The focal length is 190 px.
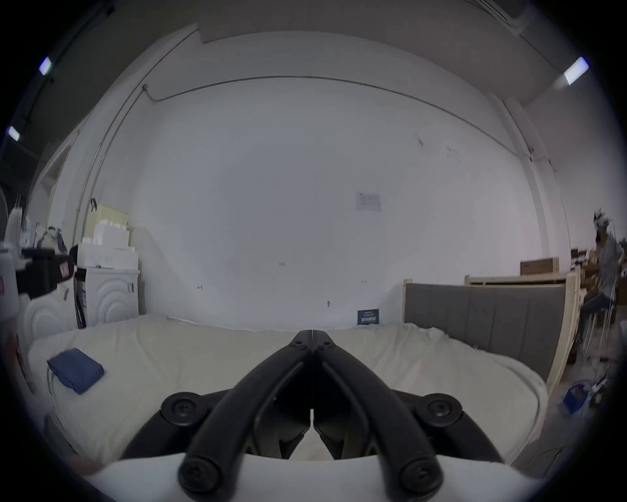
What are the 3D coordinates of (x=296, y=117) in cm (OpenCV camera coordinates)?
(-17.1, -129.3, 149.4)

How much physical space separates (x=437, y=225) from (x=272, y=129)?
1791mm

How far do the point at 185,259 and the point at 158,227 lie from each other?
44.4 cm

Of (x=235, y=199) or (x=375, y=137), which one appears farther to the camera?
(x=375, y=137)

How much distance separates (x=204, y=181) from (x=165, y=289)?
38.12 inches

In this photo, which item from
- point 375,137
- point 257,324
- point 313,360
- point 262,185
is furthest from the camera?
point 375,137

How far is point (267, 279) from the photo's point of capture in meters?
1.297

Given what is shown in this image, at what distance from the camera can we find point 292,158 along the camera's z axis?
4.706 feet

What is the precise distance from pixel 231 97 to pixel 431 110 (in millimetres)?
2589

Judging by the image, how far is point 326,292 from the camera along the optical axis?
1326 millimetres

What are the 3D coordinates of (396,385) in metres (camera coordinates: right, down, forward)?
(0.268, 0.436, 0.461)

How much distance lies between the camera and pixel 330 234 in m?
1.386

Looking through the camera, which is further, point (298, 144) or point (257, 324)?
point (298, 144)

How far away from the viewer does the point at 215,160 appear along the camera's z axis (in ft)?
4.502

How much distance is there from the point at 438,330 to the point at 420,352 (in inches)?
8.93

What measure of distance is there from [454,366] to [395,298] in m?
0.901

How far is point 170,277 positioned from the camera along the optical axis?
1.217 metres

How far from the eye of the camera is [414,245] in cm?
144.6

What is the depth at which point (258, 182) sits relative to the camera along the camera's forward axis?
1.384m

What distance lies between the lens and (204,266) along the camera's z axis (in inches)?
49.65

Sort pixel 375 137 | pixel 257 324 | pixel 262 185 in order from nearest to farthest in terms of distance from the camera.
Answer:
pixel 257 324 < pixel 262 185 < pixel 375 137

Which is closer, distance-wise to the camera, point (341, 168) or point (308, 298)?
point (308, 298)

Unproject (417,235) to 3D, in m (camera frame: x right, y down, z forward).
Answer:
(0.907, -0.142, 1.462)
